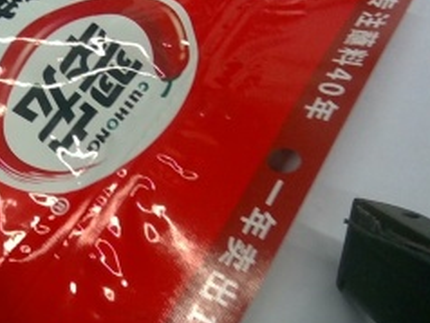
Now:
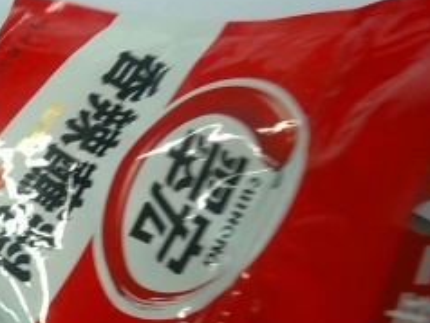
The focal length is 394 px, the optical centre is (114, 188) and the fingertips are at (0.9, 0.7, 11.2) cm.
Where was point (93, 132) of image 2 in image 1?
out of view
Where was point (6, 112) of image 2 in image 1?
out of view
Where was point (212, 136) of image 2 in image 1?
[112, 35]
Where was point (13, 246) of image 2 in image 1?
out of view
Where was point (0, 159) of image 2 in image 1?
out of view
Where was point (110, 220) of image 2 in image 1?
out of view
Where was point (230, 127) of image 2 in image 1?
[131, 31]
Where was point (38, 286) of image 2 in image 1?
out of view
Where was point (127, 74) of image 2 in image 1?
out of view
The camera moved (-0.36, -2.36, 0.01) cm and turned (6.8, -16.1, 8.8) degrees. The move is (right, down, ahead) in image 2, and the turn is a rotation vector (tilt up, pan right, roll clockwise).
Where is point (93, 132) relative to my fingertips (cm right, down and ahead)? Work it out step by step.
Same point in image 1: out of view, so can't triangulate
Depth by eye ≈ 16.0 cm
Right of the camera = (x − centre x) × depth / focal length = (93 − 114) × 16.0 / 394 = -0.9 cm
Down from the camera = (y − centre y) × depth / focal length = (132 − 188) × 16.0 / 394 = -2.3 cm
From the fingertips = (right, down, depth) − fingertips = (-0.9, -2.3, 16.0) − (0.9, 0.7, 11.2) = (-1.8, -3.0, 4.8) cm
Would closing now pinch that exact spot? no
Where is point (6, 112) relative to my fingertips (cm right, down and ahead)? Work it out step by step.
Same point in image 1: out of view, so can't triangulate
Depth by eye ≈ 17.4 cm
Right of the camera = (x − centre x) × depth / focal length = (6 − 114) × 17.4 / 394 = -4.8 cm
Down from the camera = (y − centre y) × depth / focal length = (112 − 188) × 17.4 / 394 = -3.4 cm
From the fingertips = (right, down, depth) − fingertips = (-4.8, -3.4, 17.4) − (0.9, 0.7, 11.2) = (-5.7, -4.1, 6.2) cm
Would closing now pinch that exact spot? no
